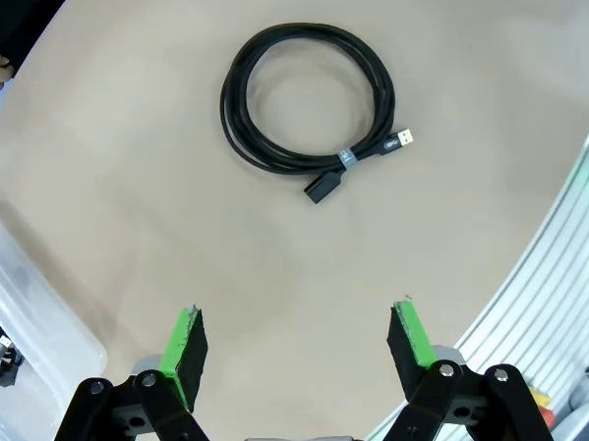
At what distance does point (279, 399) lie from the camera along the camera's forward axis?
337 mm

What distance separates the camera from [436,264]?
0.324 m

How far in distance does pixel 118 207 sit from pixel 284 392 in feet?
0.827

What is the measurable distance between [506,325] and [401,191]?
0.338 m

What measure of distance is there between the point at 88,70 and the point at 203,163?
0.178 meters

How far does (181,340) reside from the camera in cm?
11.5

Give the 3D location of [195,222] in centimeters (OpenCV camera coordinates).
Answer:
(-9.3, 0.2, 32.7)

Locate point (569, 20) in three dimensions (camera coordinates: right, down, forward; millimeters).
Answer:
(346, -256, 299)

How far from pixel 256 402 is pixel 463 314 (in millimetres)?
233

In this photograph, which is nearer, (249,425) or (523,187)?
(523,187)

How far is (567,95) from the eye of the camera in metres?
0.307

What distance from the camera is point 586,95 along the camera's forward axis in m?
0.305

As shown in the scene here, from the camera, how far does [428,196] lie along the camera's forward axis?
1.050ft

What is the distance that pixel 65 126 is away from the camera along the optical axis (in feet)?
1.066

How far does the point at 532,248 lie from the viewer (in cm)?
46.4

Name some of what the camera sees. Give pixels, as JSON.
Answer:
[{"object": "cable", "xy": [308, 97]}]

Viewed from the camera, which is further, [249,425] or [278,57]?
[249,425]

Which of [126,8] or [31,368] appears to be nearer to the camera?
[126,8]
